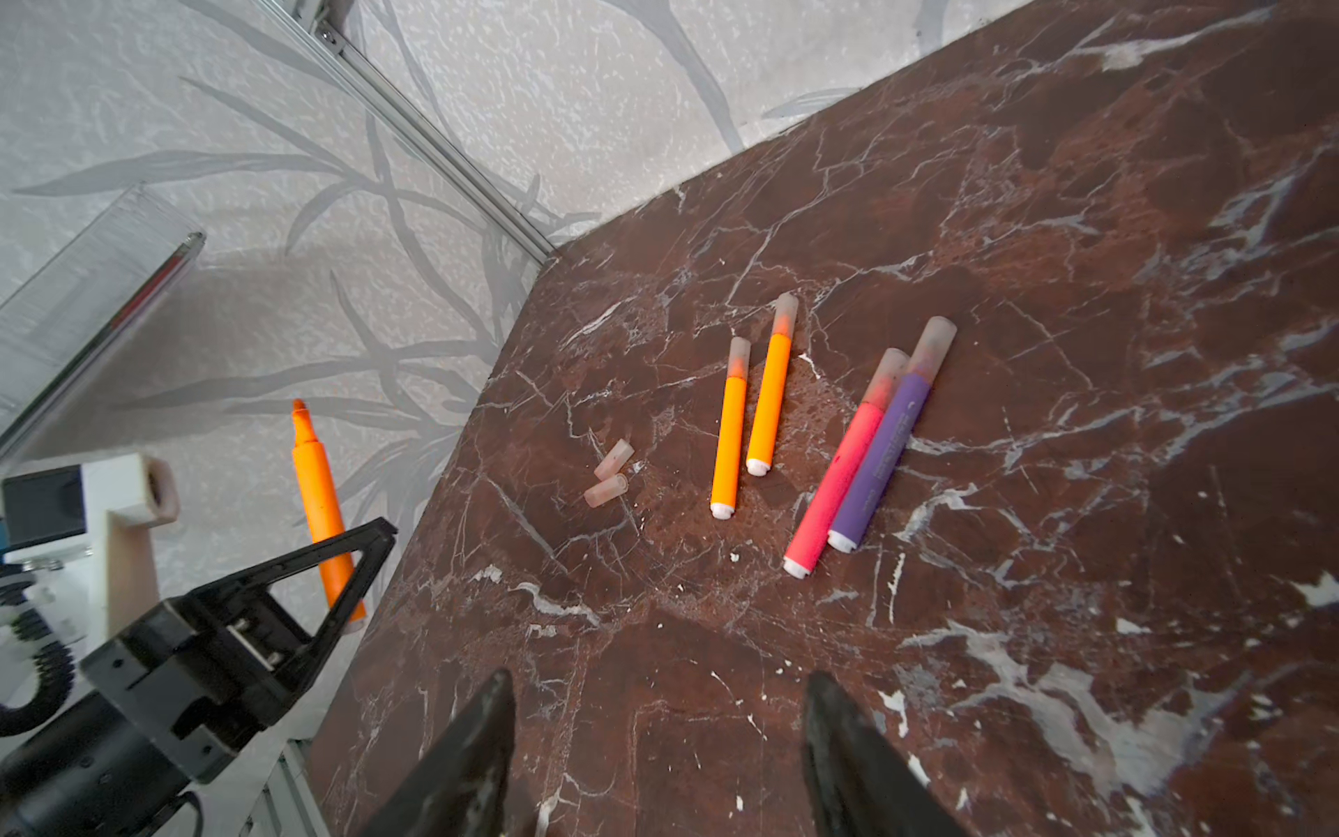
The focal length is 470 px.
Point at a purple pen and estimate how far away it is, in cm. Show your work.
Position in the image: (927, 358)
Edge pixels: (838, 550), (946, 319)
Size in pixels = sqrt((946 - 838)^2 + (550 - 319)^2) = 255 px
True size: about 13.5 cm
Distance = focal length * true size / size in pixels = 470 * 13.5 / 255 = 24.9 cm
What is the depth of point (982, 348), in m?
0.254
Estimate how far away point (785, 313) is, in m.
0.345
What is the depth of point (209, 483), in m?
0.524
